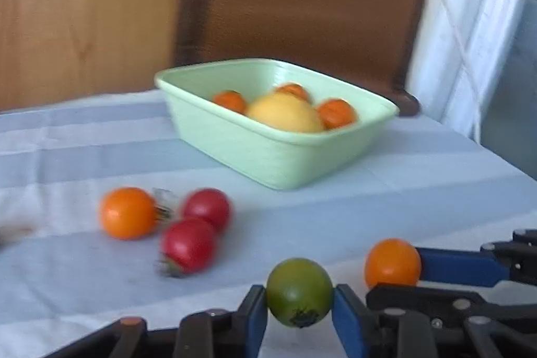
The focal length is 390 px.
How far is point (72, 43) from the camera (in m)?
0.336
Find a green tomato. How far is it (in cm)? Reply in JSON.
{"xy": [300, 288], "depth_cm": 14.5}
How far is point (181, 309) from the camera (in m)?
0.176
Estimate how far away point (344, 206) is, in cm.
28.5
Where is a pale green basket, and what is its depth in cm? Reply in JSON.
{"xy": [279, 159], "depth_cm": 26.2}
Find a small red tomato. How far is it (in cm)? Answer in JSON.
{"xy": [207, 204], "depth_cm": 21.1}
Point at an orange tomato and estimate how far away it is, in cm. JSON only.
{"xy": [393, 260], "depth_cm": 18.4}
